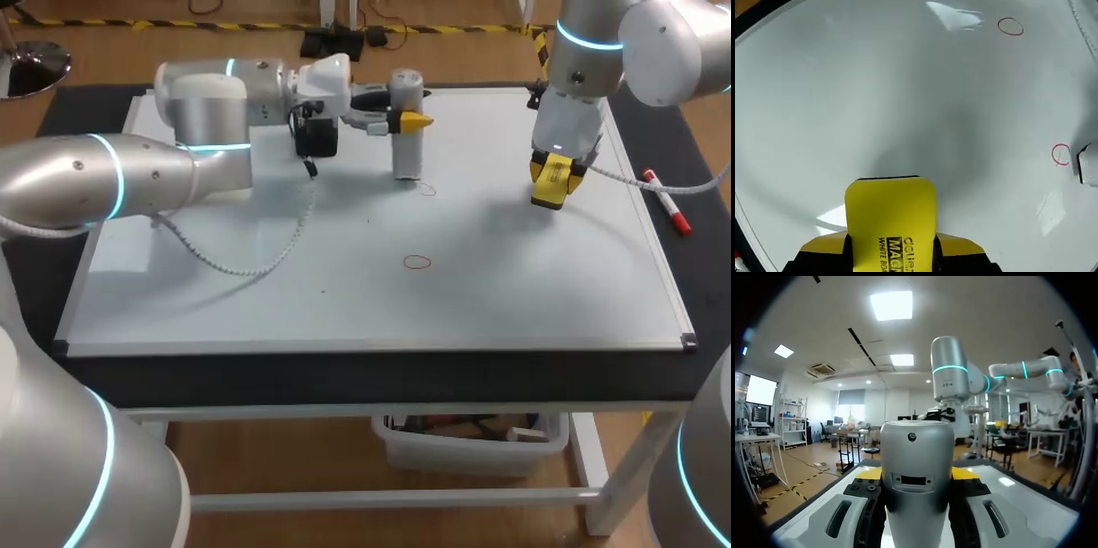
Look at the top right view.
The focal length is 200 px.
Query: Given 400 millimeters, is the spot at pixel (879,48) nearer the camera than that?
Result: Yep
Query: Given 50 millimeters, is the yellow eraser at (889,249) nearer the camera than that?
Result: Nope
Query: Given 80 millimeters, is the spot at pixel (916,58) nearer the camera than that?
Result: Nope
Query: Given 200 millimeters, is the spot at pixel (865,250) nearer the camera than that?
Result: Yep
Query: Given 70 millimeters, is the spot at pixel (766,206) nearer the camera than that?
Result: Nope
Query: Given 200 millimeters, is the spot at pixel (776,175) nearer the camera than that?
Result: Yep
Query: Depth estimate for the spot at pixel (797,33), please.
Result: 164 millimeters
